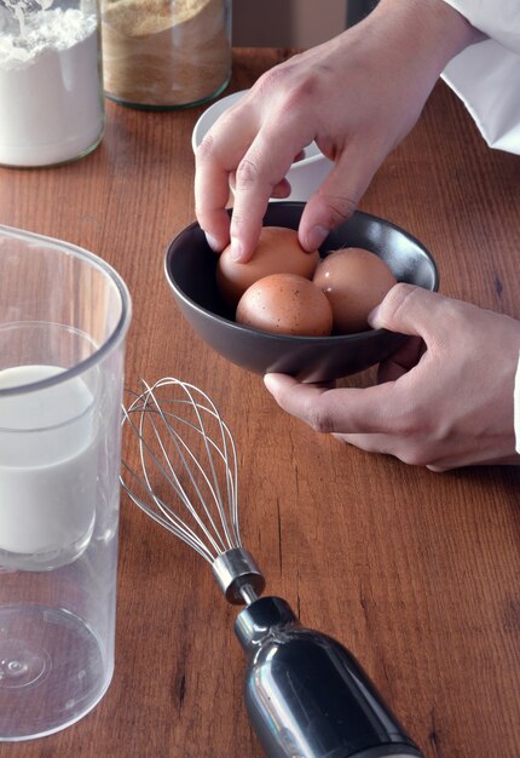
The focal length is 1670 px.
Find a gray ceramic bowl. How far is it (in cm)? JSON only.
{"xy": [290, 348], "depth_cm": 84.5}
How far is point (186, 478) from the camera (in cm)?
86.7
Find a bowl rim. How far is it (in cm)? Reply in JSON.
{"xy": [282, 336], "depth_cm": 84.3}
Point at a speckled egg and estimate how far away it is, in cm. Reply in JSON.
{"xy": [286, 306], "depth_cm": 86.1}
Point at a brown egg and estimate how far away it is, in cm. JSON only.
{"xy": [264, 262], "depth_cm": 90.5}
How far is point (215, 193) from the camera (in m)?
0.94
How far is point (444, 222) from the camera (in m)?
1.09
